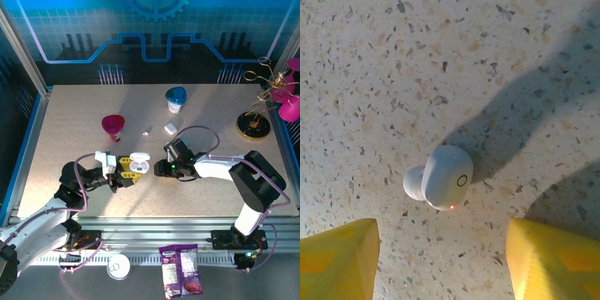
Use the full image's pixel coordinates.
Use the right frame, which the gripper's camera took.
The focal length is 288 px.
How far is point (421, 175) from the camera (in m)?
0.104
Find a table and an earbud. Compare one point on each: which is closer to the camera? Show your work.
Table: at (312, 58), depth ≈ 13.5 cm
Earbud: at (441, 177), depth ≈ 8.9 cm
Compare the depths: 8.9 < 13.5
Closer to the camera: earbud
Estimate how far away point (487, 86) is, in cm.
9.3
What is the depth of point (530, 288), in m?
0.071
